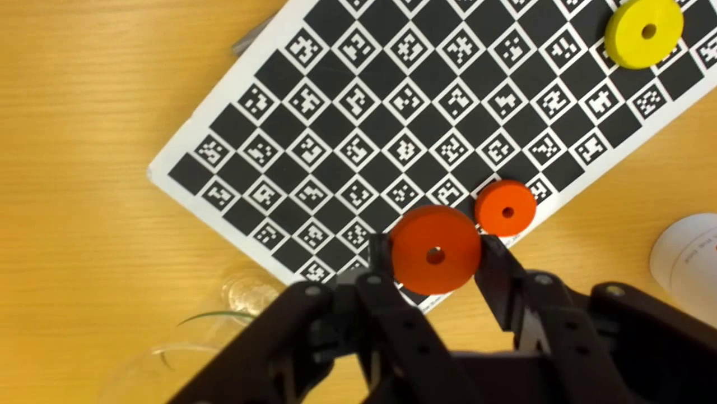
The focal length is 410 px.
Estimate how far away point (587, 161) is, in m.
0.252
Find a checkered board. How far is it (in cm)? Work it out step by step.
Pixel: (389, 102)
Edges: (169, 141), (644, 141)
Span in the image = 644 − 169 = 475 px
Physical span ≈ 28.2 cm
Distance = focal length × physical span ÷ span in the image = 410 × 28.2 ÷ 475 = 24.3 cm
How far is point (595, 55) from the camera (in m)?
0.228
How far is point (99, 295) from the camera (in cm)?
29.9
